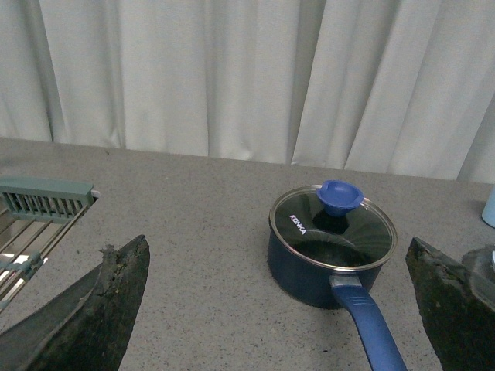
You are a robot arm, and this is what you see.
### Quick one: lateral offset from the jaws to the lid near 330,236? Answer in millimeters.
Approximately 96 millimeters right.

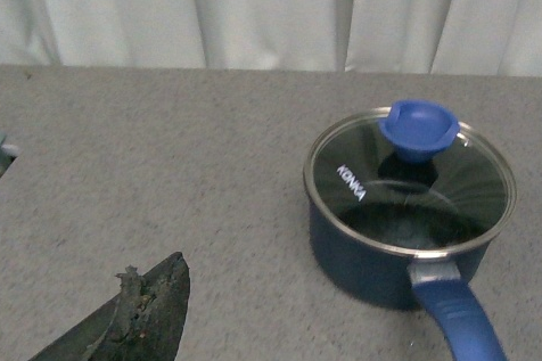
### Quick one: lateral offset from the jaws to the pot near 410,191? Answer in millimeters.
Approximately 49 millimeters right.

